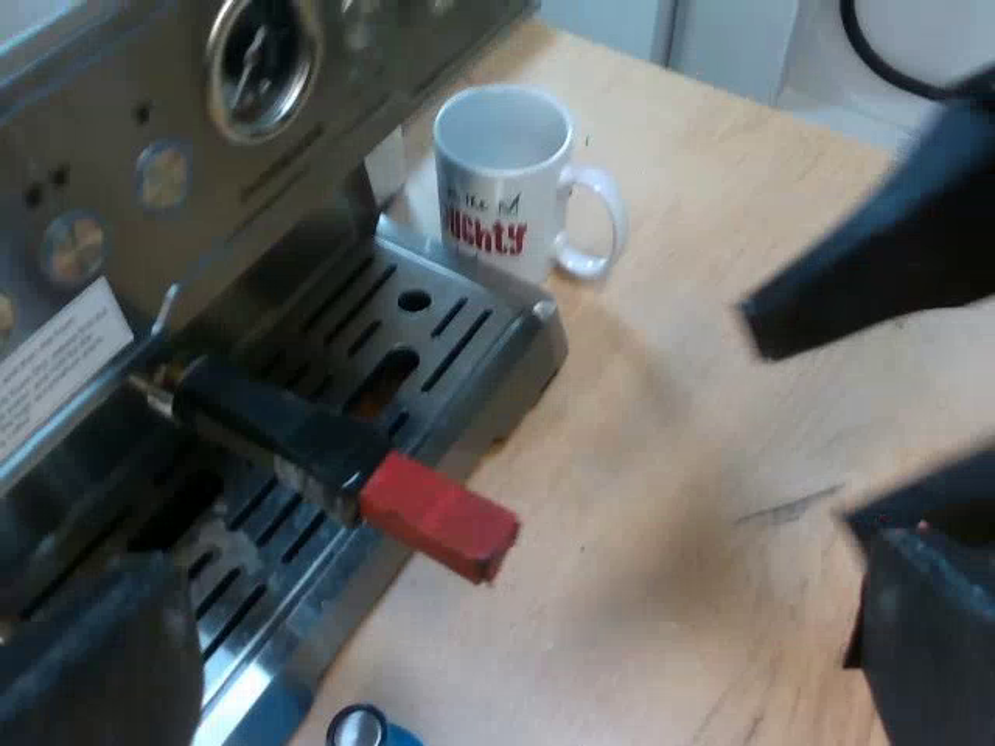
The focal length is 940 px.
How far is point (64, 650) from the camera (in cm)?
9.0
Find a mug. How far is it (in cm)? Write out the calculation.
Location: (501, 179)
Endpoints: (439, 189), (609, 176)
Size in pixels = √((609 − 439)² + (189 − 176)²) = 170 px
Physical size ≈ 9.9 cm
Distance = focal length × physical size ÷ size in pixels = 940 × 9.9 ÷ 170 = 54.7 cm
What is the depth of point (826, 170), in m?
0.667
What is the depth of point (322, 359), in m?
0.490
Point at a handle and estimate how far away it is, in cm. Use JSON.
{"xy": [280, 428], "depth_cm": 29.3}
